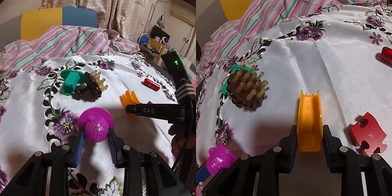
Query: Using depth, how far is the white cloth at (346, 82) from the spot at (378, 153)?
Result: ~0.100 m
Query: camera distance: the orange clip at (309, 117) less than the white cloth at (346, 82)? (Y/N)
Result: Y
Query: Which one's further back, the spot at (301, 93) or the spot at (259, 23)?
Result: the spot at (259, 23)
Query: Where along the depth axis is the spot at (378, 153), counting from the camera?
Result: ~0.076 m
